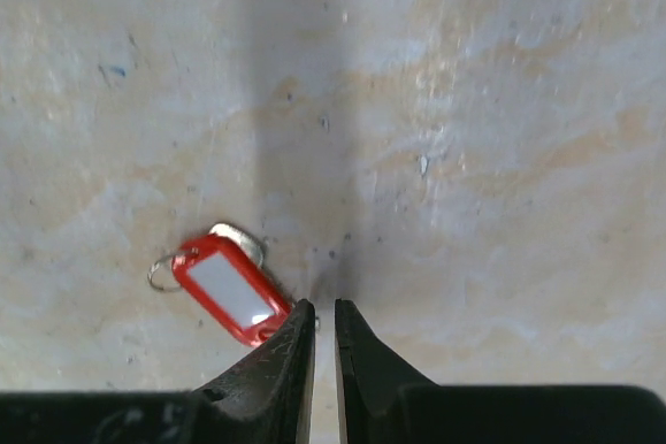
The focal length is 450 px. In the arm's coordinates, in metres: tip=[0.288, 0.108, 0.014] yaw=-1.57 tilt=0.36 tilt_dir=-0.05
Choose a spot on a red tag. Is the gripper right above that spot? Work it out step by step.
Red tag: at (214, 270)
Spot straight below the gripper: (326, 299)
Offset right in the image ≈ -0.035 m
Offset up in the image ≈ 0.014 m
Image right, in the arm's axes = (cos(yaw), sin(yaw)) = (cos(-1.57), sin(-1.57)) = (0.001, -1.000)
Image up, in the arm's axes = (-sin(yaw), cos(yaw)) = (1.000, 0.001)
Move = offset right × image right + offset up × image up = -0.035 × (0.001, -1.000) + 0.014 × (1.000, 0.001) = (0.014, 0.035) m
Goal = tip + move = (0.288, 0.108) + (0.014, 0.035) = (0.302, 0.143) m
Length of the move = √(0.014² + 0.035²) = 0.038 m
Lined up (within 0.02 m)? 0.038 ≥ 0.02, so no
